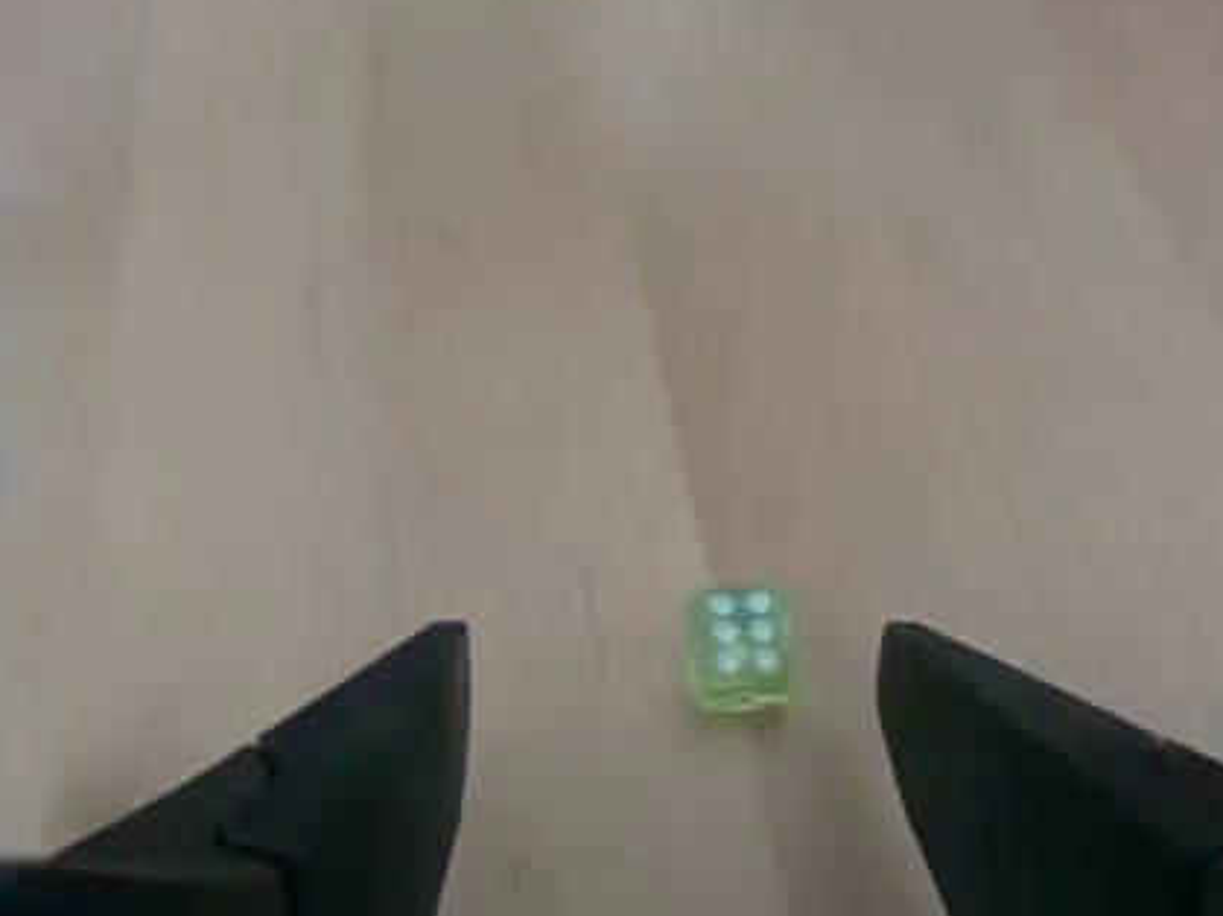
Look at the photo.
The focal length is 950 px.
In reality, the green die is 1.4 cm wide.
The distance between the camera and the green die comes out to 12.7 cm.
